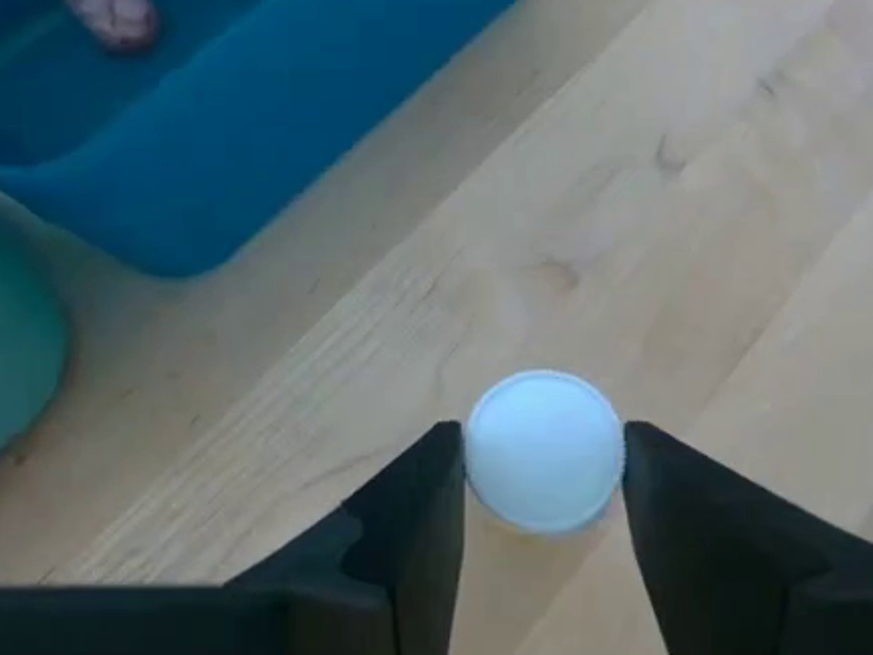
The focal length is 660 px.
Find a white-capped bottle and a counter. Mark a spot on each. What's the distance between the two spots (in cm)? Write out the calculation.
White-capped bottle: at (541, 450), depth ~ 10.3 cm
Counter: at (845, 275), depth ~ 18.4 cm
Gap across the image ~ 10.0 cm
Depth gap = 18.4 - 10.3 = 8.1 cm
Distance = sqrt(gap across the image**2 + depth gap**2) = sqrt(10.0**2 + 8.1**2) = 12.9 cm
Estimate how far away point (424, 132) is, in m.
0.20
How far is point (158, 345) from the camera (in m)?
0.18
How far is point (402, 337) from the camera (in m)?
0.18
